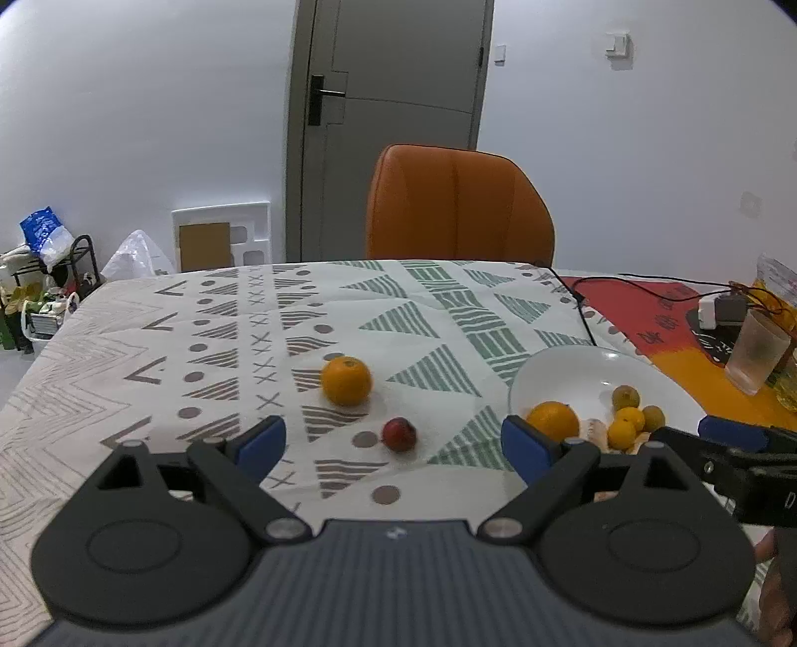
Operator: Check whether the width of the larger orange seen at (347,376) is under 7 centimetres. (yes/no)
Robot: yes
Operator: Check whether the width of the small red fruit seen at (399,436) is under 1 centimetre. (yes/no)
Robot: no
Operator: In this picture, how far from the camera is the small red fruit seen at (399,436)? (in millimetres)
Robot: I'd estimate 238 millimetres.
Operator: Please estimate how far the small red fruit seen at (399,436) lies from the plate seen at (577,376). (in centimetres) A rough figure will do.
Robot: About 17 centimetres.
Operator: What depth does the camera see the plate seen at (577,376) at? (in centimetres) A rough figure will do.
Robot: 30 centimetres.
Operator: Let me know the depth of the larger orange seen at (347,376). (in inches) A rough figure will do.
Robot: Depth: 11 inches.
